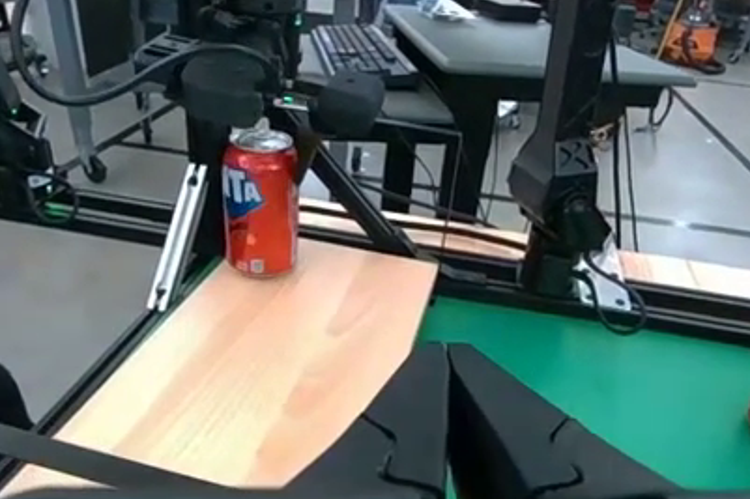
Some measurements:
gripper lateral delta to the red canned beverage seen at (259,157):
left 0.12 metres
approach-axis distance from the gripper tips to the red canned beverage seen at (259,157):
0.39 metres
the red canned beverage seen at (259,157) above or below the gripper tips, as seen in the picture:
above
